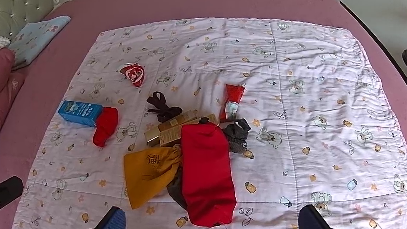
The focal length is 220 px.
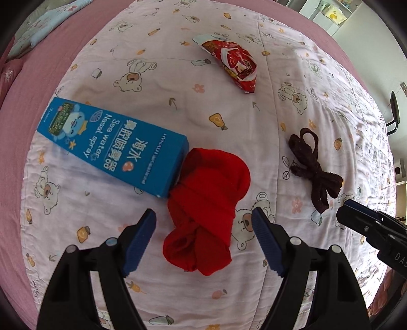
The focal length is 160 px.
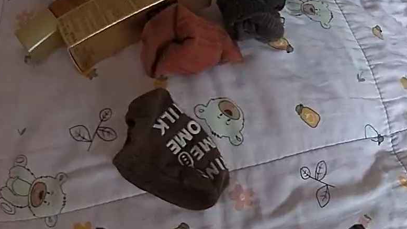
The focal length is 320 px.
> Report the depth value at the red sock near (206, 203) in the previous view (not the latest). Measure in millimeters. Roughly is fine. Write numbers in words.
one hundred one millimetres
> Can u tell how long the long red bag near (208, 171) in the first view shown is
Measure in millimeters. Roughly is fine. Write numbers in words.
one hundred seventy-nine millimetres
